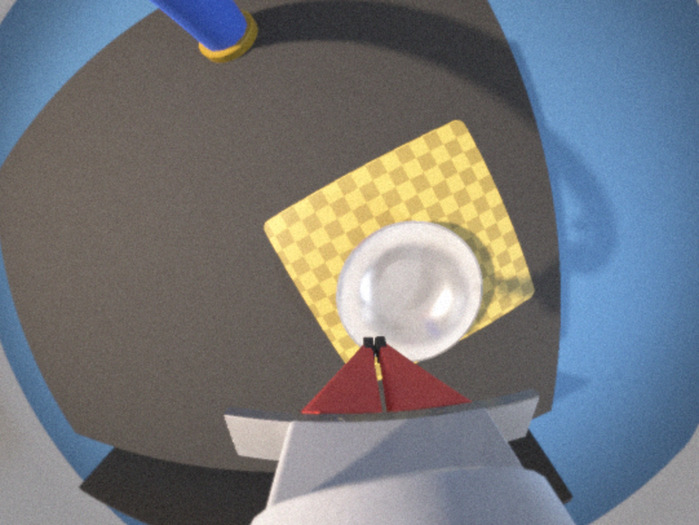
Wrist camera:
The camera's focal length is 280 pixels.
From the viewpoint of this photo, the bowl at x=410, y=289 is thirty-six centimetres away.
From the viewpoint of this photo, the spot at x=296, y=29 is thirty centimetres away.
From the viewpoint of this photo, the spot at x=160, y=354 is forty-one centimetres away.
From the viewpoint of this photo, the spot at x=97, y=173 is thirty-five centimetres away.
From the viewpoint of this photo, the spot at x=437, y=214 is thirty-four centimetres away.
